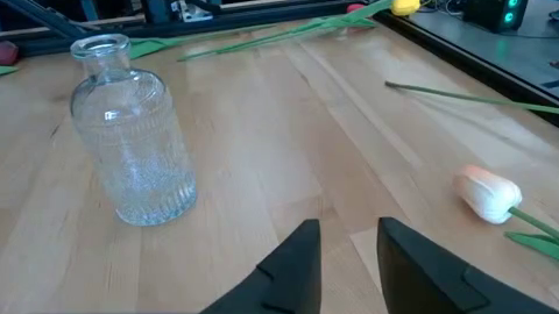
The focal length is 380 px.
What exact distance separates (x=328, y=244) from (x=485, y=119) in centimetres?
22.2

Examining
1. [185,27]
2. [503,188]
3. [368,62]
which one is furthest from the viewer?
[185,27]

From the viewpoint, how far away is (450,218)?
253 millimetres

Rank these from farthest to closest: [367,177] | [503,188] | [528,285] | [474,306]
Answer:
[367,177] > [503,188] > [528,285] > [474,306]

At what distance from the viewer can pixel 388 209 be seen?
266 mm

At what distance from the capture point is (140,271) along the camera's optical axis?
0.24 m

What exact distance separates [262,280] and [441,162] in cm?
27.6

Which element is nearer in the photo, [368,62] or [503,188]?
[503,188]

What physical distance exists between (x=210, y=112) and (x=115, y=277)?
21.4 centimetres

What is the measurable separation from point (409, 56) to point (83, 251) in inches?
17.41

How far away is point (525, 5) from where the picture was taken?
285.9 centimetres

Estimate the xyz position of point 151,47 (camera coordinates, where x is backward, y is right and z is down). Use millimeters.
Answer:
(-619, -200, -174)

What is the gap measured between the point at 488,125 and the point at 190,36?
0.51 meters

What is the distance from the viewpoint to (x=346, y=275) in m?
0.22

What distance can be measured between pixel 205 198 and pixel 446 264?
24.0 cm

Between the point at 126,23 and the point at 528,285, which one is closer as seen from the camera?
the point at 528,285

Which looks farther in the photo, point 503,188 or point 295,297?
point 503,188

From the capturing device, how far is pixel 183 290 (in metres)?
0.23

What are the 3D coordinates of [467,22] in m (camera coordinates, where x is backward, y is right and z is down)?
(-3.094, 1.585, -1.130)

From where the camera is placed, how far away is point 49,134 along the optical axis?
0.40m

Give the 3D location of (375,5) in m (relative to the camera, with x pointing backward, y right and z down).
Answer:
(-0.628, 0.162, -0.253)

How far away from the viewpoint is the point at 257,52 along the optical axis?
55.9 cm

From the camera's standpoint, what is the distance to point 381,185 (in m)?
0.29
